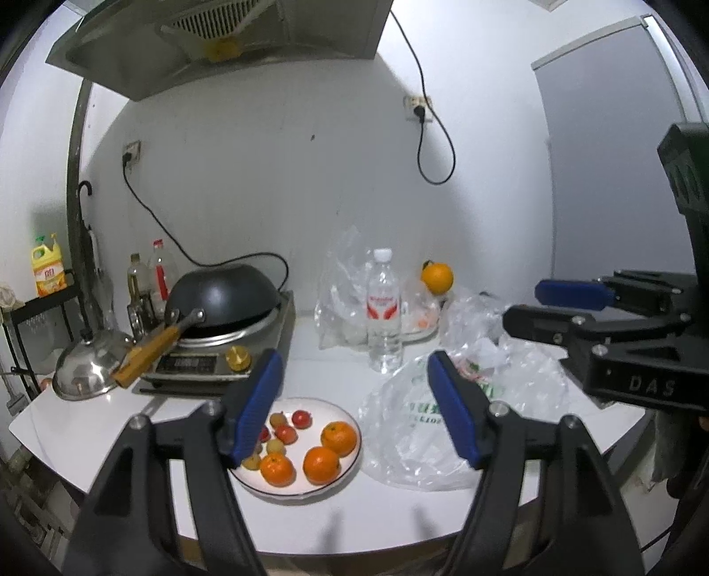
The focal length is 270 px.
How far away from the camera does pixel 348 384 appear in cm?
46.8

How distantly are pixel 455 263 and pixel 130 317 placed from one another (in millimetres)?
1021

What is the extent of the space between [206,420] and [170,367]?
43.5 centimetres

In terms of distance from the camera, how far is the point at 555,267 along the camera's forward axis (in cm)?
65.6

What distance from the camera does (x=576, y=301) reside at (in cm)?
13.0

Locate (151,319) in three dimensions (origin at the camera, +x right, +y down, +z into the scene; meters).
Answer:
(-0.606, 0.101, 0.652)

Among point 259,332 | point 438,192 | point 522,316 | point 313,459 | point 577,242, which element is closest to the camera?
point 522,316

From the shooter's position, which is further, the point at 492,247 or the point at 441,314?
the point at 492,247

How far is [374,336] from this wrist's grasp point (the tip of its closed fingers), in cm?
36.1

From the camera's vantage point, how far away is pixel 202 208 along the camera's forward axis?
73.2 centimetres

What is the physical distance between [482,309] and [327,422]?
1.064 feet

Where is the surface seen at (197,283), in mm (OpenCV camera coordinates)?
(-337, -5, 526)

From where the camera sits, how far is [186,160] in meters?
0.687

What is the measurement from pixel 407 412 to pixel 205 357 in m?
0.349

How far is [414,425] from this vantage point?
1.135 feet

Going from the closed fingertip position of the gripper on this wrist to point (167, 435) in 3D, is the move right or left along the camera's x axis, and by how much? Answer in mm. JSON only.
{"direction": "left", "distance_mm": 58}

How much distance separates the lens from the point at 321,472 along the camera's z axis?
0.238 m

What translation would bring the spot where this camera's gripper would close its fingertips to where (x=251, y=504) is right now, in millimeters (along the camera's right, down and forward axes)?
(-113, 211, 85)

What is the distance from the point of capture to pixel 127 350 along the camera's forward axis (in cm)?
51.5

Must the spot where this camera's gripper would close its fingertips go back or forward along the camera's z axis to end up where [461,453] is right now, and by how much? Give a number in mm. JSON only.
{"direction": "back", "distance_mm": 62}

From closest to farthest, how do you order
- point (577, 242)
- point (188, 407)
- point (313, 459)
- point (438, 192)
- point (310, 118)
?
point (313, 459) < point (188, 407) < point (577, 242) < point (310, 118) < point (438, 192)

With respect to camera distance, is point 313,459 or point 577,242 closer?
point 313,459

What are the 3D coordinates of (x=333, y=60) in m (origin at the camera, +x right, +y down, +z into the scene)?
(-0.061, -0.726, 0.648)

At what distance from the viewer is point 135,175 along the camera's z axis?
669mm

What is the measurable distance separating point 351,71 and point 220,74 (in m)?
0.442

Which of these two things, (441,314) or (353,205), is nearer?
(441,314)

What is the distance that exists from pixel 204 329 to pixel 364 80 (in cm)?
83.2
